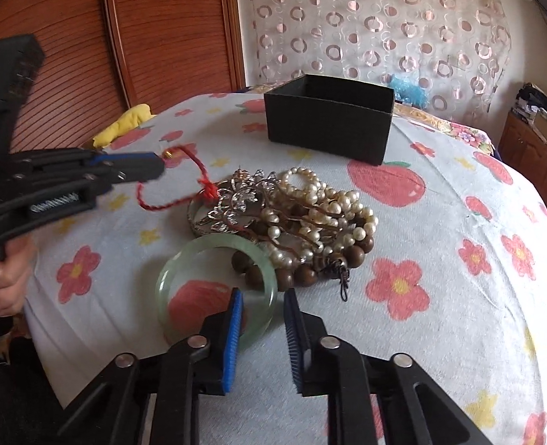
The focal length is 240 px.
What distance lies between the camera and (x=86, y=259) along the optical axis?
0.155 metres

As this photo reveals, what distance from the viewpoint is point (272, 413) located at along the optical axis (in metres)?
0.086

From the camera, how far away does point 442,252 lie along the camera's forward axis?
0.470ft

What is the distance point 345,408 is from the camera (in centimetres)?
4.5

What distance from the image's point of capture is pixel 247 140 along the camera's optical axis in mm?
265

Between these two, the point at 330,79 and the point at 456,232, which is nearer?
the point at 456,232

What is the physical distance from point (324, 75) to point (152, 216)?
2.157 meters

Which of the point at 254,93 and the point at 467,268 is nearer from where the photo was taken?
the point at 467,268

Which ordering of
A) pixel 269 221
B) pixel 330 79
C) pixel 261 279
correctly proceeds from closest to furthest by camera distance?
1. pixel 261 279
2. pixel 269 221
3. pixel 330 79

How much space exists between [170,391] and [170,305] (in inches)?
3.40

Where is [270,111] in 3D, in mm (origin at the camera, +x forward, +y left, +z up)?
(231, 2, 115)

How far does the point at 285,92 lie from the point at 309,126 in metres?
0.070

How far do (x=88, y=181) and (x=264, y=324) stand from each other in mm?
118

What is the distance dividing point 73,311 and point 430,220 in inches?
11.21

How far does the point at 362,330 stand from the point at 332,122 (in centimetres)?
18.0

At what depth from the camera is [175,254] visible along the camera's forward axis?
5.74 inches

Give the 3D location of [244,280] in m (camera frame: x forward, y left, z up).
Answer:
(0.139, 0.017, -0.034)

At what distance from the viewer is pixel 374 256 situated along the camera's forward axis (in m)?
0.146

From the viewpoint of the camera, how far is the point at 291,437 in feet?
0.249

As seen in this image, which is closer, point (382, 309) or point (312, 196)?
point (382, 309)

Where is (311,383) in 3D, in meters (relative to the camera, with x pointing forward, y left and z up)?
(0.063, -0.013, -0.050)

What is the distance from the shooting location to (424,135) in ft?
0.915

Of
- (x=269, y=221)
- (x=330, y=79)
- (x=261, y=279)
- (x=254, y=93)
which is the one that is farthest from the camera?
(x=254, y=93)
